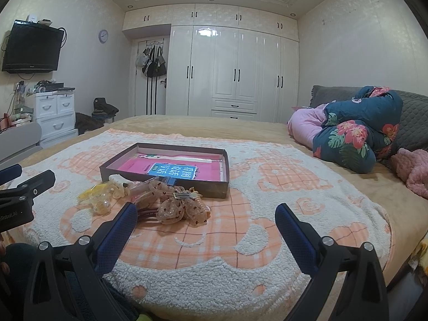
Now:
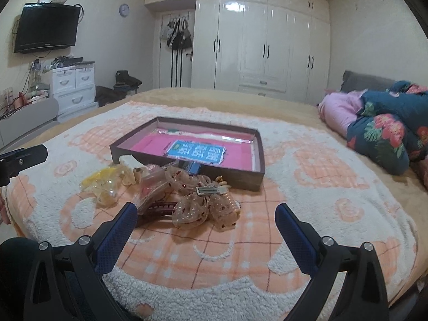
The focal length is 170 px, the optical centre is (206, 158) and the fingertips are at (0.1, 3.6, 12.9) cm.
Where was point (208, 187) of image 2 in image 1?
[183, 193]
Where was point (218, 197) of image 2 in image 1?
[191, 200]
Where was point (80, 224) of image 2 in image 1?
[80, 229]
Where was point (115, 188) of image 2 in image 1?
[108, 200]
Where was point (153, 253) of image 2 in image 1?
[143, 245]
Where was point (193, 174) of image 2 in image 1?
[170, 185]
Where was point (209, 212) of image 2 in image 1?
[185, 212]
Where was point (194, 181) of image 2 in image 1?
[171, 189]
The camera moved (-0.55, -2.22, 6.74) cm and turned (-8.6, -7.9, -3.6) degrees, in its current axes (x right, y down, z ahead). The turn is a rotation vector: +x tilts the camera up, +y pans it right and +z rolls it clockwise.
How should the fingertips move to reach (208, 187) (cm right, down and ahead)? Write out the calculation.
In image 1: (183, 193)
Lens distortion: small
Without the rotation = (183, 193) rotated by (8.6, 7.9, 3.6) degrees = (206, 166)
Parallax in y = 166 - 187 = -21 px
Pixels from centre = 166 - 158 = 8 px
Depth = (focal length * move down - pixels from centre * move ahead) / parallax = (170 * (-2.22) - 8 * 6.74) / (-21) = (-377.4 - 53.92) / (-21) = -431.32 / (-21) = 20.5 cm
Right of the camera = (x - centre x) * depth / focal length = (208 - 206) * 20.5 / 170 = 0.2 cm
Down from the camera = (y - centre y) * depth / focal length = (187 - 158) * 20.5 / 170 = 3.5 cm
Offset = (right, down, depth) - fingertips = (0.2, 3.5, 20.5) - (0.1, 3.6, 12.9) = (0.1, -0.1, 7.6) cm
If I closed now, would that point be between the fingertips? no
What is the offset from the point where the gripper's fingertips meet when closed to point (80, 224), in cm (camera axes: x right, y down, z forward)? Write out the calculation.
In image 1: (80, 229)
Lens distortion: too large to triangulate
Estimated depth ~ 17.1 cm
Right of the camera ~ -17.3 cm
Down from the camera ~ 9.2 cm
Offset = (right, down, depth) - fingertips = (-17.3, 9.2, 17.1) - (0.1, 3.6, 12.9) = (-17.4, 5.6, 4.2) cm
If I closed now, would that point be between the fingertips? no
